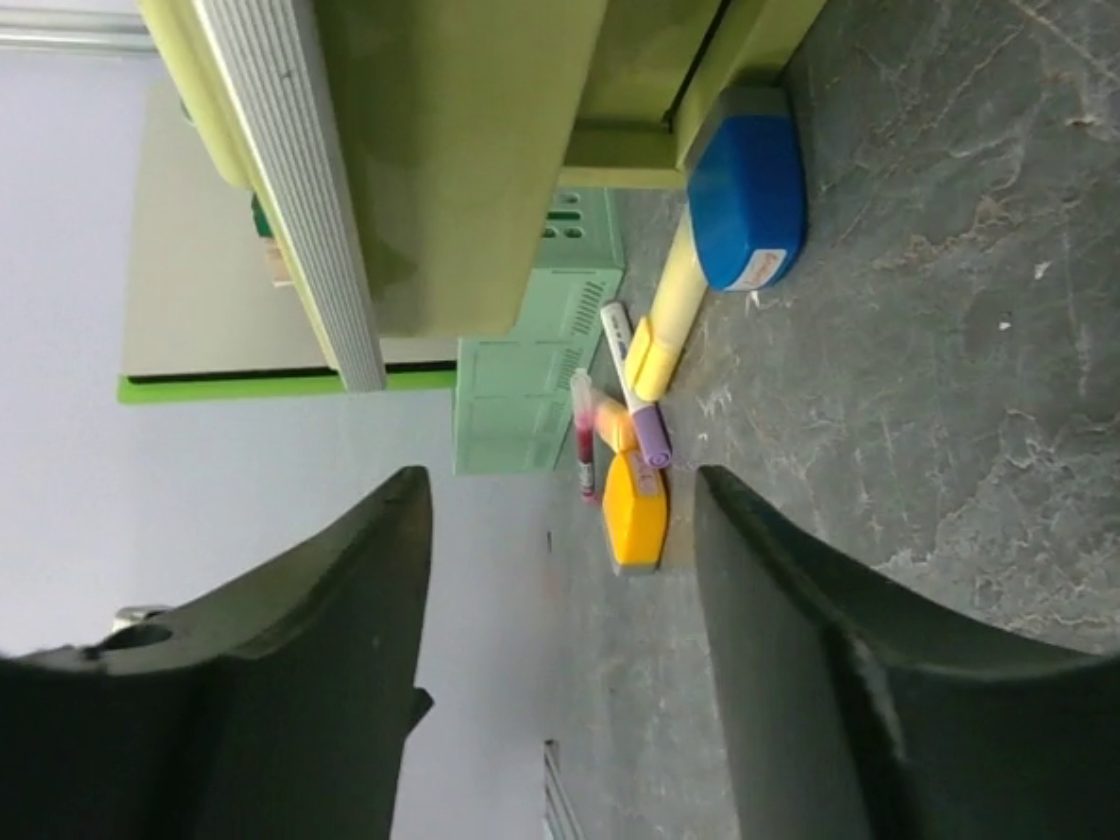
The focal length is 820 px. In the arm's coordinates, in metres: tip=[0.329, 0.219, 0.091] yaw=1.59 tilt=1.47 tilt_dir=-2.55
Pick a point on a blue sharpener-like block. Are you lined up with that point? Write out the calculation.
Blue sharpener-like block: pixel (745, 168)
Where the gripper would land, going straight down: (972, 480)
Error right in the picture ≈ -0.065 m
Error up in the picture ≈ 0.088 m
Picture right, in the arm's axes = (cos(yaw), sin(yaw)) = (cos(1.59), sin(1.59)) = (-0.019, 1.000)
Picture up, in the arm's axes = (-sin(yaw), cos(yaw)) = (-1.000, -0.019)
Move = error right * picture right + error up * picture up = -0.065 * (-0.019, 1.000) + 0.088 * (-1.000, -0.019) = (-0.087, -0.067) m
Goal = tip + move = (0.329, 0.219) + (-0.087, -0.067) = (0.242, 0.152) m
Distance to move = sqrt((-0.087)^2 + (-0.067)^2) = 0.110 m
Lined up (within 0.02 m)? 0.110 >= 0.02, so no
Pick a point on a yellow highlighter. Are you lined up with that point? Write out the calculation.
Yellow highlighter: pixel (633, 482)
Where the gripper would land, going straight down: (972, 480)
Error right in the picture ≈ -0.217 m
Error up in the picture ≈ -0.003 m
Picture right, in the arm's axes = (cos(yaw), sin(yaw)) = (cos(1.59), sin(1.59)) = (-0.019, 1.000)
Picture up, in the arm's axes = (-sin(yaw), cos(yaw)) = (-1.000, -0.019)
Move = error right * picture right + error up * picture up = -0.217 * (-0.019, 1.000) + (-0.003) * (-1.000, -0.019) = (0.007, -0.217) m
Goal = tip + move = (0.329, 0.219) + (0.007, -0.217) = (0.336, 0.002) m
Distance to move = sqrt(0.007^2 + (-0.217)^2) = 0.217 m
Lined up (within 0.02 m)? 0.217 >= 0.02, so no
